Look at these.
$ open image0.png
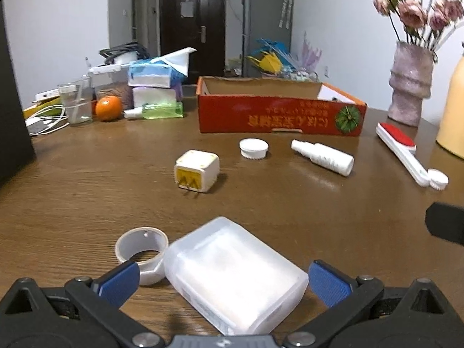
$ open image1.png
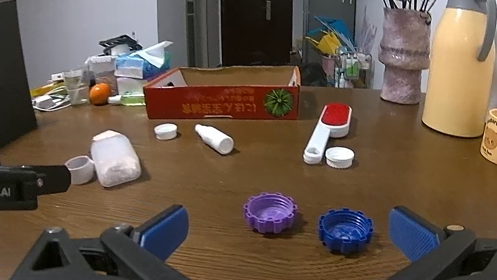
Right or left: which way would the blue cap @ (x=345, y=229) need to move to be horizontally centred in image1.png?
Left.
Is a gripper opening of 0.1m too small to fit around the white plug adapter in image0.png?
Nope.
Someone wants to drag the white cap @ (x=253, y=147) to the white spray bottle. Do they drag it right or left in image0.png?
Right.
